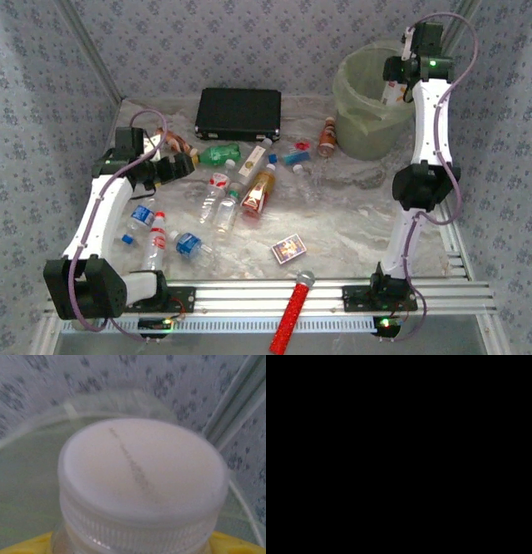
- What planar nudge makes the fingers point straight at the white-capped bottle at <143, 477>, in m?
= 0.005 right, 0.040 up
